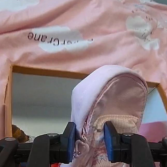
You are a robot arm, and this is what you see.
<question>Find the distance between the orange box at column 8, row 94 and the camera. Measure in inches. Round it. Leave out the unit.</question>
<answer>9</answer>
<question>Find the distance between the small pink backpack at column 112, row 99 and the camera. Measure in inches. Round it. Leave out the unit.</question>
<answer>6</answer>
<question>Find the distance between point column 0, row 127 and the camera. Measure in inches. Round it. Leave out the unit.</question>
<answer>12</answer>
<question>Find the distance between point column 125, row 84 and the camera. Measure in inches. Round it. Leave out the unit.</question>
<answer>6</answer>
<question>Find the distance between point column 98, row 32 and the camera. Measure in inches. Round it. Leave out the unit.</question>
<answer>21</answer>
